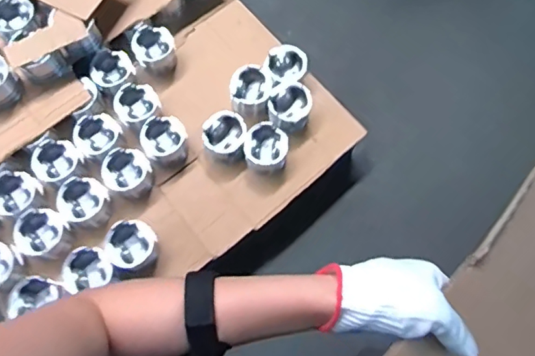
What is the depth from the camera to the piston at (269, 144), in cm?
133.2
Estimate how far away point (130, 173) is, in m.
1.260
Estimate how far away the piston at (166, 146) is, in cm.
135.7
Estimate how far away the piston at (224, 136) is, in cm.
134.1
